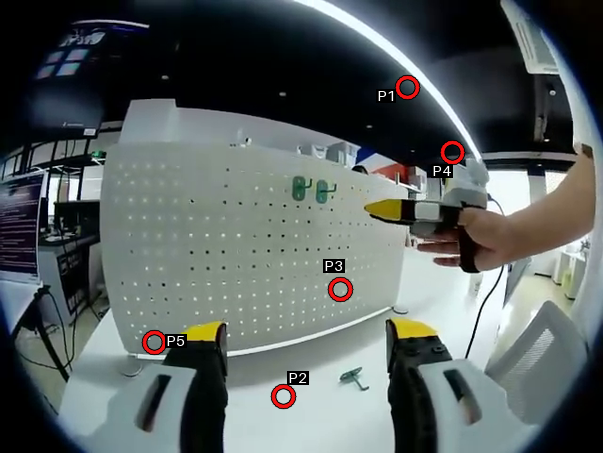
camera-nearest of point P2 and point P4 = point P2
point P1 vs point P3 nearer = point P3
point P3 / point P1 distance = 2894 mm
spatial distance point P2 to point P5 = 239 mm
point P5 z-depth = 232 mm
